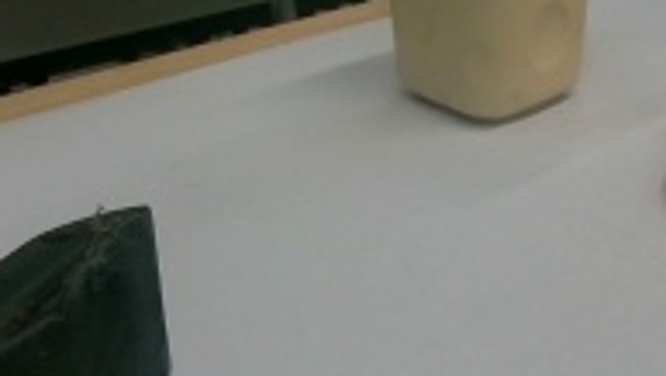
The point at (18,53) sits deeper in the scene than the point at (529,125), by 1.361 meters.
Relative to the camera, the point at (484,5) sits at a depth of 0.340 meters.
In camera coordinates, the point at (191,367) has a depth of 0.242 meters.
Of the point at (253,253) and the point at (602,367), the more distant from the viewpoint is the point at (253,253).
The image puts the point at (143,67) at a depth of 0.548 meters.
